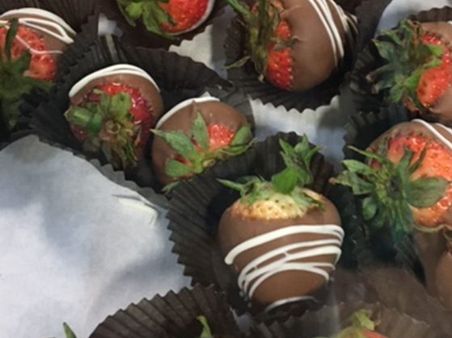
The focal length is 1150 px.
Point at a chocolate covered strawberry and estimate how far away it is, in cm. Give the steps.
Position in the image: (280, 232)
Opposite edges: (272, 305), (290, 144)
Size in the image = sqrt((290 - 272)^2 + (305 - 144)^2) = 162 px
Physical size: about 5.2 cm
Distance from the camera = focal length * physical size / size in the image = 1150 * 5.2 / 162 = 36.9 cm
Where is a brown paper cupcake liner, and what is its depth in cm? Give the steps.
Position in the image: (171, 89)
Opposite edges: (35, 134), (216, 74)
Size in the image = sqrt((216 - 35)^2 + (134 - 74)^2) = 191 px
Physical size: about 7.1 cm
Distance from the camera = focal length * physical size / size in the image = 1150 * 7.1 / 191 = 42.7 cm
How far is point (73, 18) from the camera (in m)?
0.45
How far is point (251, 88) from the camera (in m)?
0.43
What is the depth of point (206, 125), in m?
0.40
